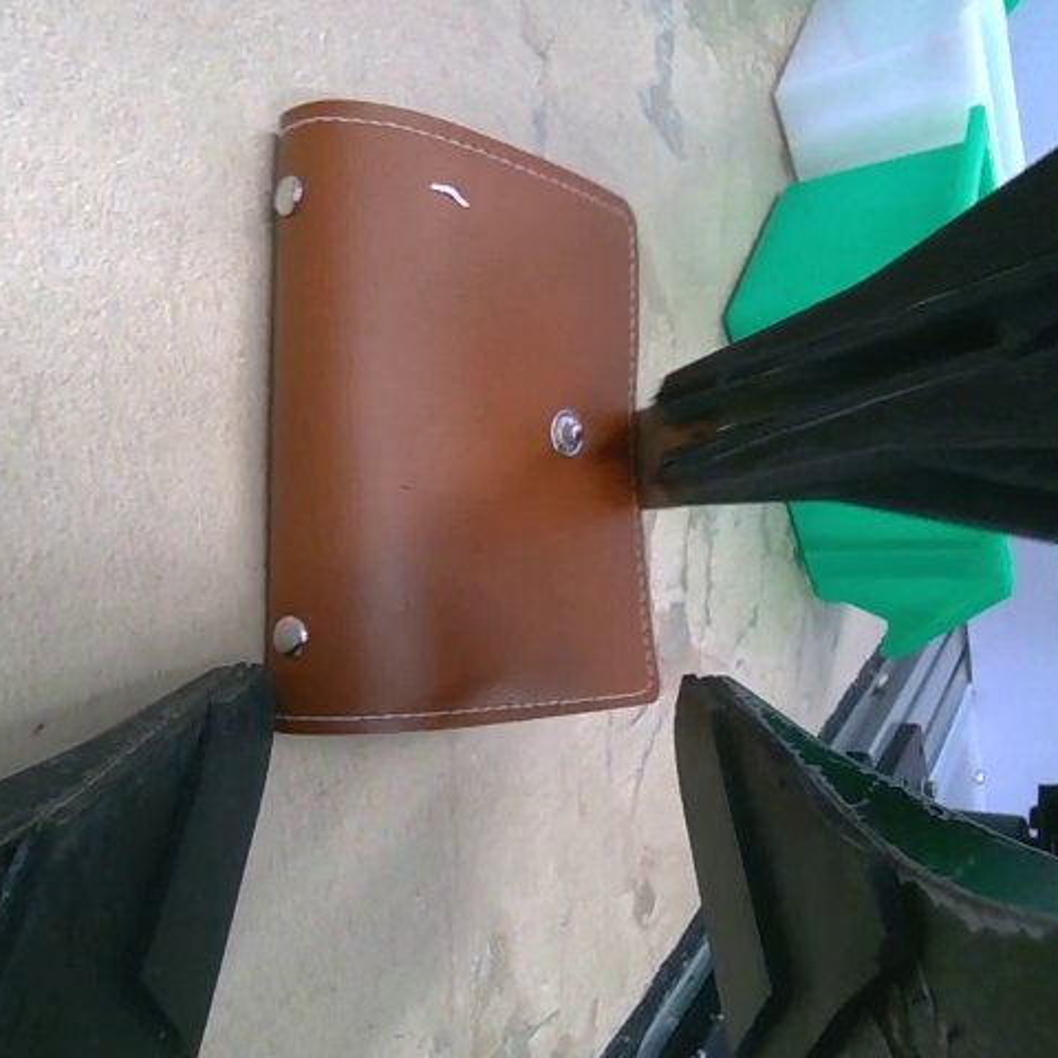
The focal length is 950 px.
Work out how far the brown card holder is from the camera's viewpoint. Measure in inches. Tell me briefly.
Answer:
Approximately 6.3 inches.
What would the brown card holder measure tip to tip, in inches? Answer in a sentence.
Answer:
My estimate is 4.1 inches.
